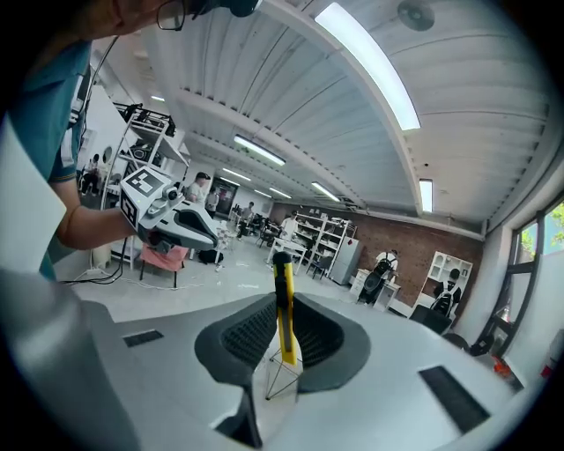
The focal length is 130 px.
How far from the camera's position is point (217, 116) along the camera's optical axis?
222.1 cm

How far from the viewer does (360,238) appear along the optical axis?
4870mm

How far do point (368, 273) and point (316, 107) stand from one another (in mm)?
4569

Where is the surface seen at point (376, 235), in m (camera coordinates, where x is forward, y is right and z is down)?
(4.371, 3.584, 0.264)

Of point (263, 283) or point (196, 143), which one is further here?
point (196, 143)

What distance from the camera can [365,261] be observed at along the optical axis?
4.47m

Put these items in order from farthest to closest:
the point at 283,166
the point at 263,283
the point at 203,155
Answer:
1. the point at 203,155
2. the point at 283,166
3. the point at 263,283

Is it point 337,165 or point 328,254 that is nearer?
point 337,165

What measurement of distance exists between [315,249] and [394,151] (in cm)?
464.8

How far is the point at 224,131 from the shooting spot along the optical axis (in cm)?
327.6

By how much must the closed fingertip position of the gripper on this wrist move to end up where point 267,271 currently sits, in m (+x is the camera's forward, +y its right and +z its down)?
(3.574, -0.381, 1.178)

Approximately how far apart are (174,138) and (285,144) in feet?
11.29

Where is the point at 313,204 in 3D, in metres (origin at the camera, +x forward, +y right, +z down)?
(6.632, 1.643, -1.215)

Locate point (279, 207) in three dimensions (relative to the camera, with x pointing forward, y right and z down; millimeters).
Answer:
(7167, -71, -1149)

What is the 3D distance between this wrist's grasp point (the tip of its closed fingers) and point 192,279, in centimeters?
266.3

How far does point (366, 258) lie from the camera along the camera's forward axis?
14.657ft

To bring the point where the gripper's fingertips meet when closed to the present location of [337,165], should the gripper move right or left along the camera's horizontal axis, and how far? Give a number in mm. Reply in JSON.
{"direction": "right", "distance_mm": 1500}

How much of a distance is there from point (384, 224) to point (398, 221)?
528 mm

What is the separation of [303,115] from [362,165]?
174.6 centimetres

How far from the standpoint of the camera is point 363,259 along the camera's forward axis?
4539 mm

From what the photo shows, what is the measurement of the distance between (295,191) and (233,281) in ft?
17.08

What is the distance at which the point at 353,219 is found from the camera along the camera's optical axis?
5351 millimetres

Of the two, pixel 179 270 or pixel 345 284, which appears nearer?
pixel 179 270

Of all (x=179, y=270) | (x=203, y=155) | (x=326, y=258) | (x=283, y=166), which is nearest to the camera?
(x=179, y=270)

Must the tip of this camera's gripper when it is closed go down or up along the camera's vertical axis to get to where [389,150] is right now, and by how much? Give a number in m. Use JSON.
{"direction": "up", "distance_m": 1.466}

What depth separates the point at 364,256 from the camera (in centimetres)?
453.8

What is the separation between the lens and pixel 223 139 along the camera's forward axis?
151.32 inches
